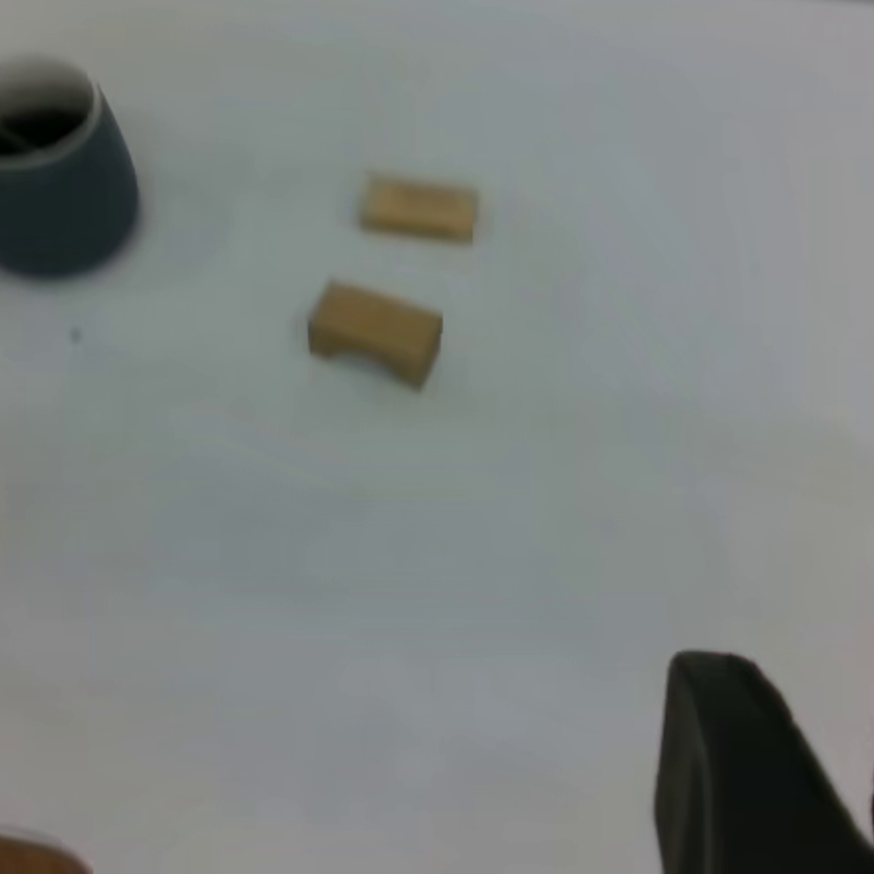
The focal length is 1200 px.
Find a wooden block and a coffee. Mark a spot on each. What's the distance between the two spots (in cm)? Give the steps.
Wooden block: at (384, 328), depth ≈ 58.9 cm
Coffee: at (40, 128), depth ≈ 62.1 cm
Difference in the image plane ≈ 20.4 cm
Depth difference = 62.1 - 58.9 = 3.2 cm
Total distance = √(difference in the image plane² + depth difference²) = √(20.4² + 3.2²) = 20.6 cm
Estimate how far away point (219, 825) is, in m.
0.485
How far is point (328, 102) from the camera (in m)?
0.713
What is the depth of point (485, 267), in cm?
64.5
